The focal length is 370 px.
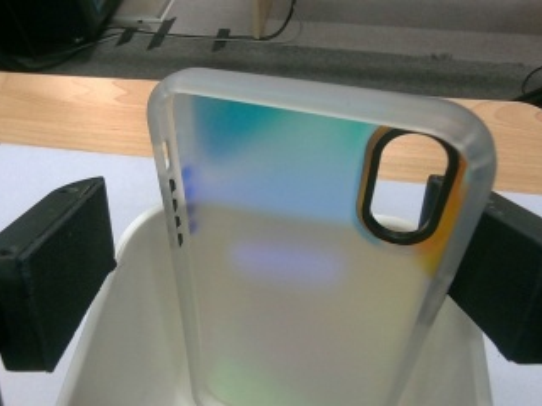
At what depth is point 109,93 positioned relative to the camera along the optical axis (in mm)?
312

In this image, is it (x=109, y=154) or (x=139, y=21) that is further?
(x=139, y=21)

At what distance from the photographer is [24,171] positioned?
0.779ft

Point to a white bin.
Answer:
[90,356]

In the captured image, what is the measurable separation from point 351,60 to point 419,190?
1359 millimetres

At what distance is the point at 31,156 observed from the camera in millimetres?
245

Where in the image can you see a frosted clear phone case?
(304,254)

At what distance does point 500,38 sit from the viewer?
153.1cm

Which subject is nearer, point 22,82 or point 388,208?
point 388,208

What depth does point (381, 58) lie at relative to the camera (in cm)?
146.1

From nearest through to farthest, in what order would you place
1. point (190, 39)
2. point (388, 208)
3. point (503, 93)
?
point (388, 208)
point (503, 93)
point (190, 39)

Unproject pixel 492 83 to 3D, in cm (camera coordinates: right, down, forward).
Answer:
(79.6, -43.3, 140.3)

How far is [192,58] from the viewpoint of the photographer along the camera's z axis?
145.9 centimetres

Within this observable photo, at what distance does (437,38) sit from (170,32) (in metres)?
1.101

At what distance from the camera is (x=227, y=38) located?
1529 mm

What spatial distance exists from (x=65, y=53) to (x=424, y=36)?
147.2cm

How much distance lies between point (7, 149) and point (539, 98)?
1394 millimetres

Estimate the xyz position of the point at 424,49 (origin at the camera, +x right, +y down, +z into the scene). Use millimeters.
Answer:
(594, -599, 1490)

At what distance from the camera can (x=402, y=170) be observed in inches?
10.73
